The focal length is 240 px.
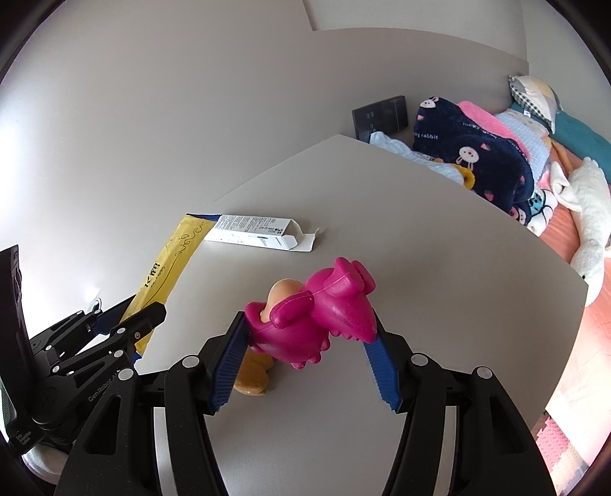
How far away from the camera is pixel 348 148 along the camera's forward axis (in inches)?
14.48

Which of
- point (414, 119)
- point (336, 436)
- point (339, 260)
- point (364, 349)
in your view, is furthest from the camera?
point (414, 119)

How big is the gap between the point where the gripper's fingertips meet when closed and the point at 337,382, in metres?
0.072

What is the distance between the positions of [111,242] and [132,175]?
0.405 feet

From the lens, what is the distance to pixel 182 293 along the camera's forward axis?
258 mm

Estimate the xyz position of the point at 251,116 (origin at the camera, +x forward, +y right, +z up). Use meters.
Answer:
(0.314, -0.085, 0.220)

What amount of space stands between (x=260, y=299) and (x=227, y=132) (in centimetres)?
25.9

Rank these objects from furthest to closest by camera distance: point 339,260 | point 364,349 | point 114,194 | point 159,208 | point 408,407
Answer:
point 159,208
point 114,194
point 364,349
point 339,260
point 408,407

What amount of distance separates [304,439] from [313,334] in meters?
0.108

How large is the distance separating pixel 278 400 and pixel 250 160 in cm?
34.7

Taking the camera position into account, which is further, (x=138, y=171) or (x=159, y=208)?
(x=159, y=208)

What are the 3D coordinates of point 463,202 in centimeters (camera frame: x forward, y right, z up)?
(23.4, 19.4, 6.6)

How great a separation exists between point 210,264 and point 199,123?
0.209 meters

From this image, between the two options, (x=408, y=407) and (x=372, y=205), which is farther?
(x=372, y=205)

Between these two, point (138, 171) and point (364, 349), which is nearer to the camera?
point (364, 349)

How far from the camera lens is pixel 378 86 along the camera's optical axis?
386 mm

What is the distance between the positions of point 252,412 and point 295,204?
0.246 meters

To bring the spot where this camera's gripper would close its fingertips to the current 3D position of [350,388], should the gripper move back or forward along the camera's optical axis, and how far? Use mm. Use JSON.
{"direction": "forward", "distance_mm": 26}

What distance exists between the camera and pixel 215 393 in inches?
2.56

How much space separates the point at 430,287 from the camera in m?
0.187

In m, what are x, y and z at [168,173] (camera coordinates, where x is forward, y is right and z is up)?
(0.297, -0.208, 0.127)

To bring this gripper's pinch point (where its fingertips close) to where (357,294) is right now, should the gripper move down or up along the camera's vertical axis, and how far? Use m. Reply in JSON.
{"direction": "up", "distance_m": 0.021}

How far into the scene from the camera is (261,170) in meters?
0.382

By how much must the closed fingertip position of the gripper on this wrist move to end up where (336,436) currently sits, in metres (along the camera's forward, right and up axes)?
(0.004, 0.022, -0.096)

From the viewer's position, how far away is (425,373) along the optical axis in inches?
2.58

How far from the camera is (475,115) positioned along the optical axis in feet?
1.153

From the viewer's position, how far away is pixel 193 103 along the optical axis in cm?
25.4
